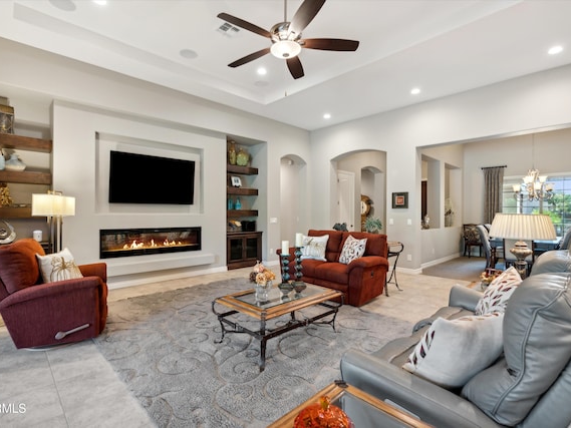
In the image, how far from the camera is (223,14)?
2846mm

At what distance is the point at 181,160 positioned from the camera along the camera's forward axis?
225 inches

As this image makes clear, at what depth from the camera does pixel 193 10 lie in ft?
11.5

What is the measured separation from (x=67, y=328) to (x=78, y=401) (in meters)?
0.96

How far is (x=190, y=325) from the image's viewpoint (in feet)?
10.8

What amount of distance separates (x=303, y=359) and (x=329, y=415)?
1.82 meters

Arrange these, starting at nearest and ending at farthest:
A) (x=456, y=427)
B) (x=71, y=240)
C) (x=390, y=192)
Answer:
(x=456, y=427) → (x=71, y=240) → (x=390, y=192)

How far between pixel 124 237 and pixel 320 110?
464 centimetres

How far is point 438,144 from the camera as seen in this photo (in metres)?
5.95

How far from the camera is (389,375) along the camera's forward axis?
50.7 inches

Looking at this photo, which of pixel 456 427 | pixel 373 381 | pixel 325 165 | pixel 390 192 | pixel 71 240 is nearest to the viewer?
pixel 456 427

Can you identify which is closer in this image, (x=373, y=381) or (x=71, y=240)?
(x=373, y=381)

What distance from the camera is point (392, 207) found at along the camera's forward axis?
21.5 feet

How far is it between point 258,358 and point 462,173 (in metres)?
9.04

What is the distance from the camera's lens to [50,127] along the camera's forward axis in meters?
4.56

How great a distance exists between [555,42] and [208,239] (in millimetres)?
6122

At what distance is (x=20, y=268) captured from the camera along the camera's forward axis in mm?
2555

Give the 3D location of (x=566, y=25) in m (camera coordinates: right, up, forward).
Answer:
(3.30, 2.22, 3.61)

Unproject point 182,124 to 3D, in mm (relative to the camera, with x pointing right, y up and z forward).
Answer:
(-1983, 1709, 5585)

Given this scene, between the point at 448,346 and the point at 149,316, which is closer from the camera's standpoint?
the point at 448,346

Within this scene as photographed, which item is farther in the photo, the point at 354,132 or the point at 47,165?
the point at 354,132

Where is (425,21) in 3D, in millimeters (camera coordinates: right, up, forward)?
(1772, 2443, 3817)

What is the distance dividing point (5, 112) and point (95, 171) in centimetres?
134
